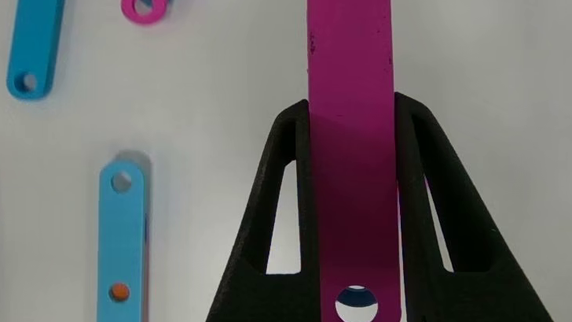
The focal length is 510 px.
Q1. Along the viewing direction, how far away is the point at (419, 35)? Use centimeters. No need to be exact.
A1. Measured from the camera, the point at (419, 35) is 24 cm away.

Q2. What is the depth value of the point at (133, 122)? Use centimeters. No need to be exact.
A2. The point at (133, 122) has a depth from the camera of 25 cm.

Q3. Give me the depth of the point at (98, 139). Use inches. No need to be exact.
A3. Along the camera's viewing axis, the point at (98, 139) is 10 in out.

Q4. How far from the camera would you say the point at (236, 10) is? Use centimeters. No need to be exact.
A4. The z-distance from the camera to the point at (236, 10) is 24 cm.

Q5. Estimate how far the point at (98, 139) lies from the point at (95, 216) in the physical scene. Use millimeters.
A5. As the crow flies, the point at (95, 216) to the point at (98, 139) is 37 mm.

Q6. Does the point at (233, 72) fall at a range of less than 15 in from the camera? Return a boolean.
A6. true

